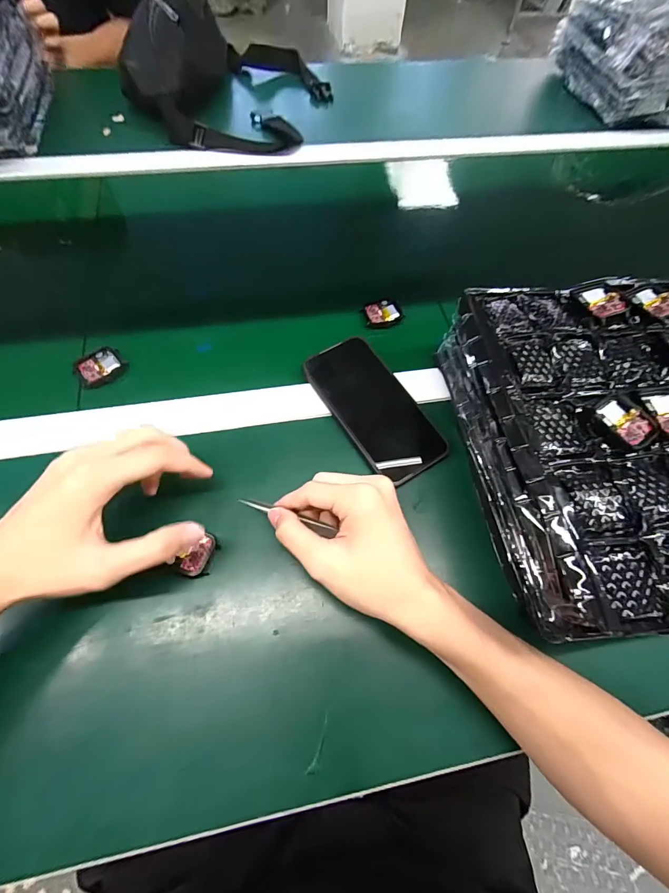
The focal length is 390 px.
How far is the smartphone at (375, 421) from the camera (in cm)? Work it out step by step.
Edge pixels: (328, 349), (421, 473)
Real size parallel to the image plane ≈ 15.6 cm
Apparent size = √((421 - 328)² + (473 - 349)²) = 155 px
Depth = focal length × real size / apparent size = 390 × 15.6 / 155 = 39.3 cm
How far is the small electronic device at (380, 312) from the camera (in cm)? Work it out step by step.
Edge pixels: (365, 320), (401, 309)
Real size parallel to the image plane ≈ 4.4 cm
Apparent size = √((401 - 365)² + (320 - 309)²) = 38 px
Depth = focal length × real size / apparent size = 390 × 4.4 / 38 = 45.2 cm
